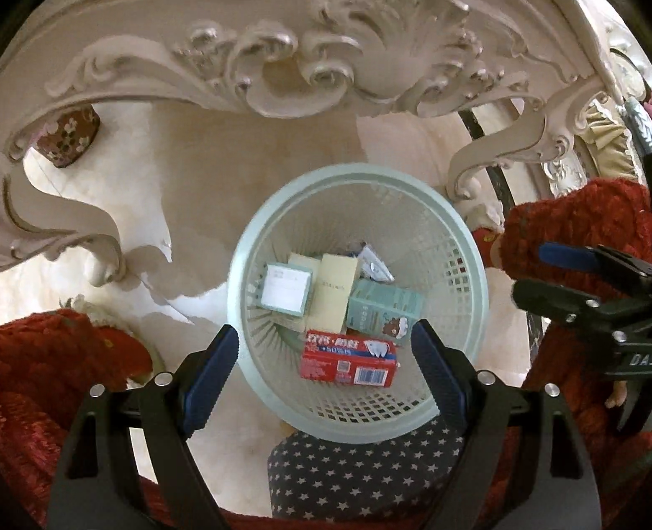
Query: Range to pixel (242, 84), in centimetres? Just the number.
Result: 11.6
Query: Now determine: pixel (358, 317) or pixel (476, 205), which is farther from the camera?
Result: pixel (476, 205)
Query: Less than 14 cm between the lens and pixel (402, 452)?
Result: no
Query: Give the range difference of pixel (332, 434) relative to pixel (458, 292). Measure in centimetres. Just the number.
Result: -8.5
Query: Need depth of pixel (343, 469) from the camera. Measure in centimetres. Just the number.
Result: 18.7
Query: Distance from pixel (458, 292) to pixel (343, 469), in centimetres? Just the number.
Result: 21.8
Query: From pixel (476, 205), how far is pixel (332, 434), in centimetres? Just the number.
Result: 55.8
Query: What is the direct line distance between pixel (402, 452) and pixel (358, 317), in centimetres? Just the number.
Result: 16.3
